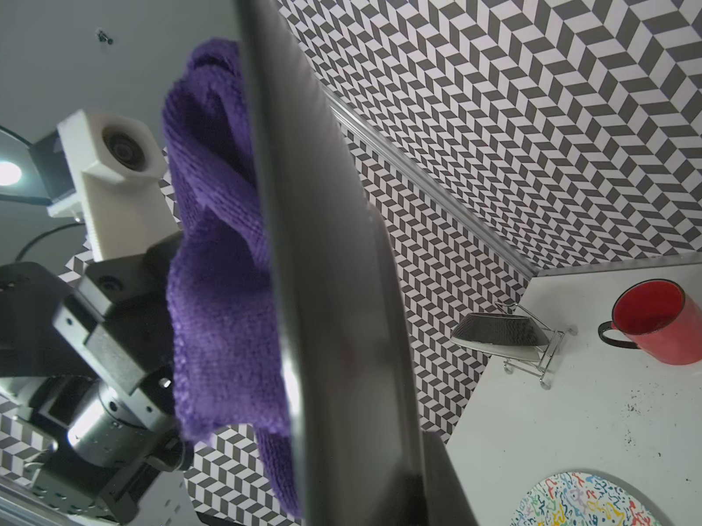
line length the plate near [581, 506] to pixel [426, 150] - 25.6 inches
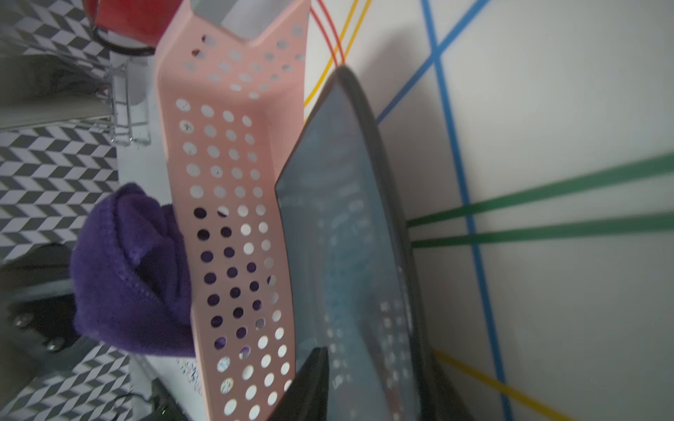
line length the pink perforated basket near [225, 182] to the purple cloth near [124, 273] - 3.1 inches
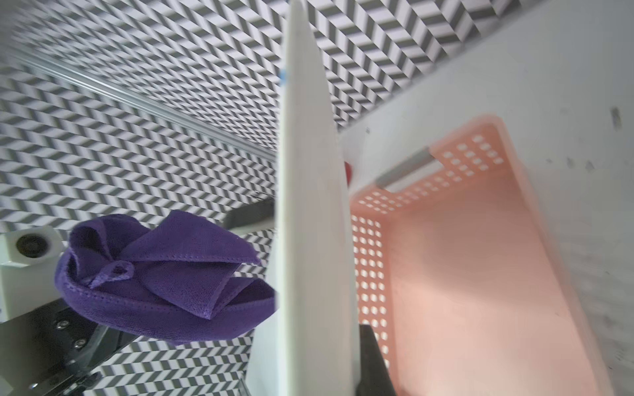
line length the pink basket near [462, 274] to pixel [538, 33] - 10.8 inches
